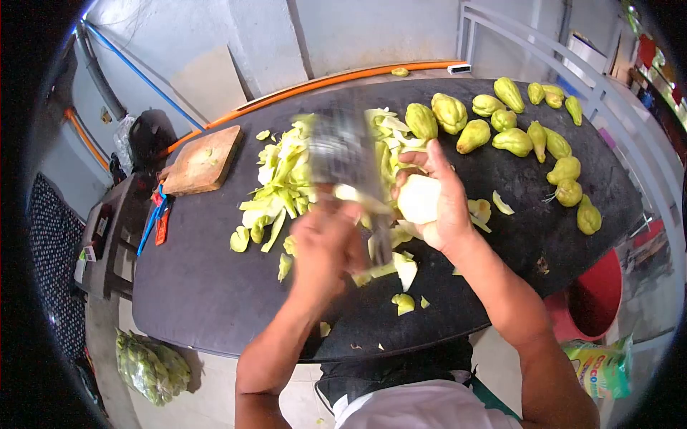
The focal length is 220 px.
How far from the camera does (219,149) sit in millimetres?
541

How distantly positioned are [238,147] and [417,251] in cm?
57.3

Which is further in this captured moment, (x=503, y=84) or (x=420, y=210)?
(x=503, y=84)

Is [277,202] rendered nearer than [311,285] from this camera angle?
No

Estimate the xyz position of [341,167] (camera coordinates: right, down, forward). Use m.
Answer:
(-0.025, -0.040, 0.240)

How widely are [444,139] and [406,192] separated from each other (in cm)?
28.9

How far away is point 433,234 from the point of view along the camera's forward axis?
0.278 meters

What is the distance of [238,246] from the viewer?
15.43 inches

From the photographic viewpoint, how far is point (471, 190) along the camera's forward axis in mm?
407

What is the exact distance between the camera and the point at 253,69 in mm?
1329

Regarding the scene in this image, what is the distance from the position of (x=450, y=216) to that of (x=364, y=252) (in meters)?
0.110

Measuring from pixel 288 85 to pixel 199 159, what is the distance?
123.5cm

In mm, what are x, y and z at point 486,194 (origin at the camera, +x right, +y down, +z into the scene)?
(248, -18, 400)

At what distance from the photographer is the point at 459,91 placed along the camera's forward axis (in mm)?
644

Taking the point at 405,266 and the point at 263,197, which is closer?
the point at 405,266

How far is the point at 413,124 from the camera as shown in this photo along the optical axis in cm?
46.5

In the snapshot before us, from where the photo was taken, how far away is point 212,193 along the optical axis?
0.493 metres

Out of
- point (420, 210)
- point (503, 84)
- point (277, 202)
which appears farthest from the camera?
point (503, 84)

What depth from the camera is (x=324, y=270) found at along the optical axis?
0.728ft

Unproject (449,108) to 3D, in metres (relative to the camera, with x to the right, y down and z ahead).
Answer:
(0.193, -0.215, 0.440)

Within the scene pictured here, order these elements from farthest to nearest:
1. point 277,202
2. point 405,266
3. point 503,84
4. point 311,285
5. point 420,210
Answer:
point 503,84, point 277,202, point 405,266, point 420,210, point 311,285

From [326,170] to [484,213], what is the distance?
31.0 centimetres

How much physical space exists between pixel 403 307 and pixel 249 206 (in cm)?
35.2
